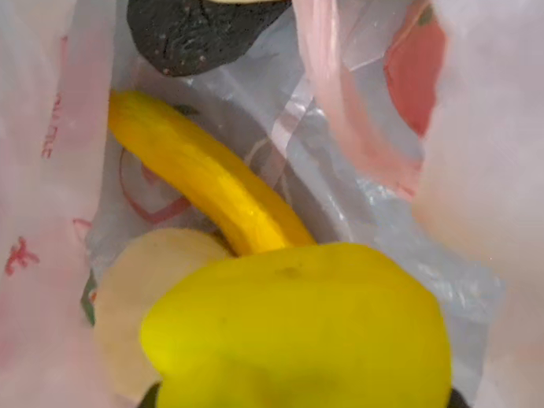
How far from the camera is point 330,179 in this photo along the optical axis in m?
0.245

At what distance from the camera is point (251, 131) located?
0.824ft

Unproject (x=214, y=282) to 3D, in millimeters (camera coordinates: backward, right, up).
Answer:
(-95, -9, -12)

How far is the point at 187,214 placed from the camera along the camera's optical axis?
0.264 metres

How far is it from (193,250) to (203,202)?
0.074 ft

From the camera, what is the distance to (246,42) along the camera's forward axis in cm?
23.2

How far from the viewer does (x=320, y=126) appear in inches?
9.57

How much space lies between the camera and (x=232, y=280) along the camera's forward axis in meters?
0.094

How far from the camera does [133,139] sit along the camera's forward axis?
244 millimetres

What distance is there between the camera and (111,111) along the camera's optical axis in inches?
9.73

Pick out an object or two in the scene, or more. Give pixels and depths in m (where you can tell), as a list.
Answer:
- dark avocado [194,27]: 0.217 m
- tan round fruit [144,302]
- banana [209,176]: 0.233 m

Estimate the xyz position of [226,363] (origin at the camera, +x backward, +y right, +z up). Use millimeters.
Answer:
(-89, -7, -22)
